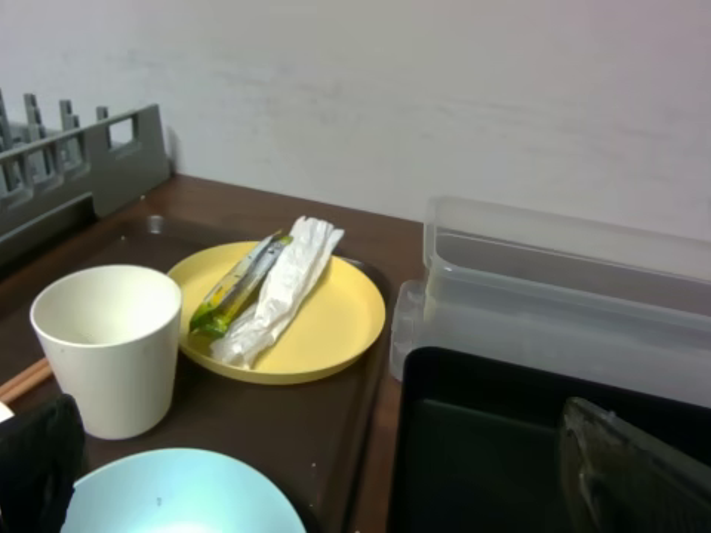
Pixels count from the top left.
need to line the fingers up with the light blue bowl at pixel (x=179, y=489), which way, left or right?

left

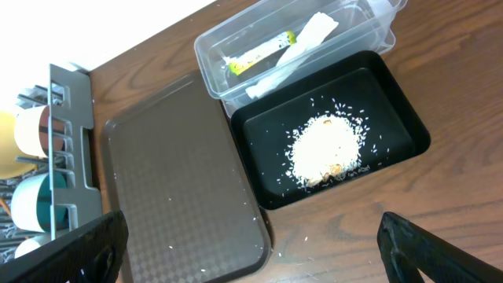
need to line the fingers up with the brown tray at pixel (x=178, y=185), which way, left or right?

left

